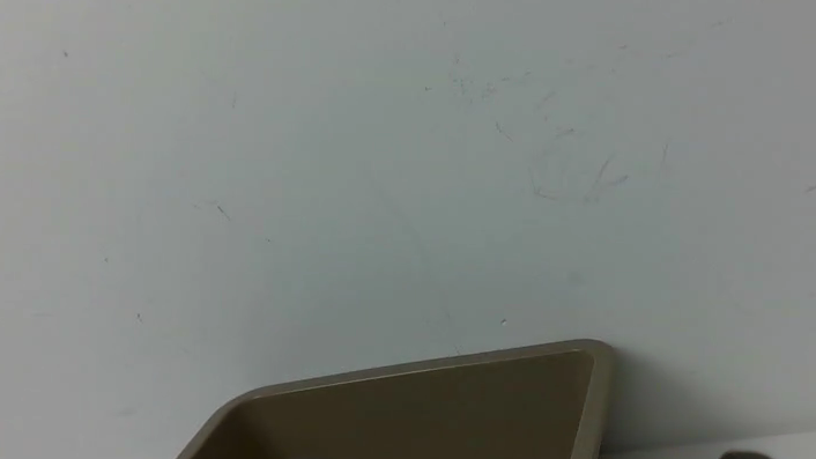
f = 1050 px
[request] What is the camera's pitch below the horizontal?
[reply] 19 deg.
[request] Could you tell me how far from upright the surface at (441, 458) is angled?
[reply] 8 deg.
